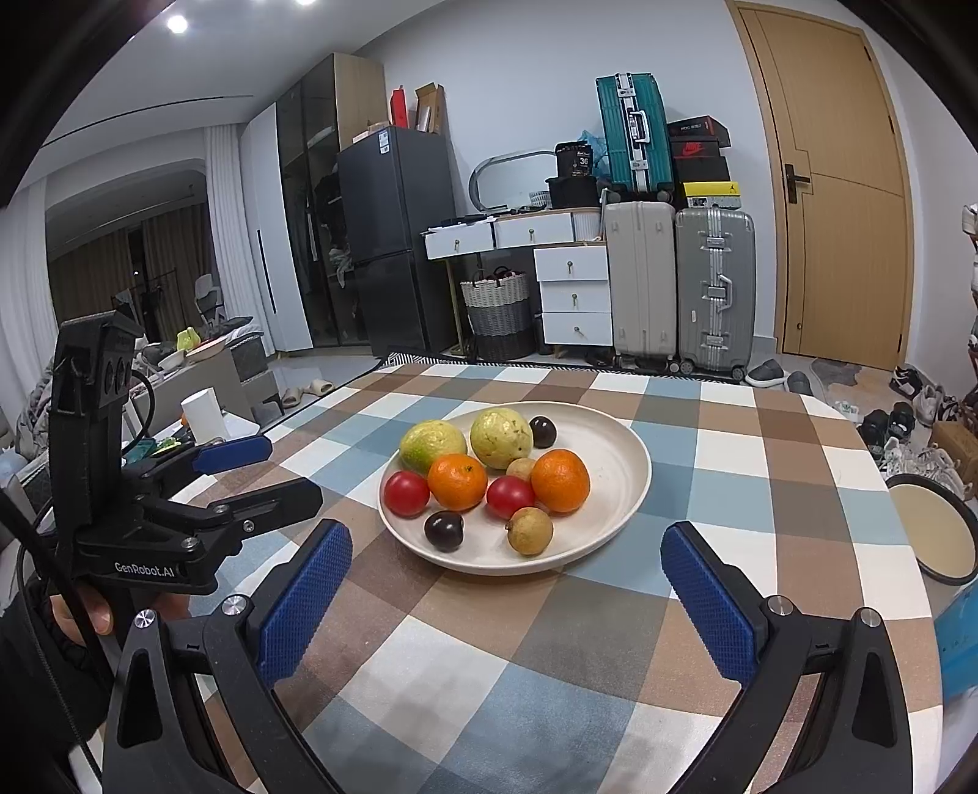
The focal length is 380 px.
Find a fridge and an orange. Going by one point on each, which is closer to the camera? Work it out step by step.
Fridge: at (395, 178), depth ≈ 171.8 cm
Orange: at (562, 480), depth ≈ 24.7 cm
Comparison: 24.7 < 171.8
Closer: orange
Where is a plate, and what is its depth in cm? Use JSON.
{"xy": [616, 458], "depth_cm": 30.3}
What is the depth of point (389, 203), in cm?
182.3
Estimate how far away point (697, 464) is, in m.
0.292
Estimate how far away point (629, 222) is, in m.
1.450
